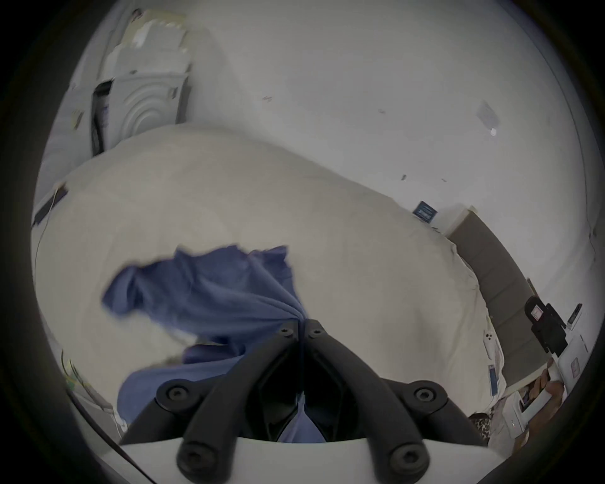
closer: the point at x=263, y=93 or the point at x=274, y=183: The point at x=274, y=183
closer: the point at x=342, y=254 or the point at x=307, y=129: The point at x=342, y=254
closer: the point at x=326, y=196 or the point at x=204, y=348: The point at x=204, y=348
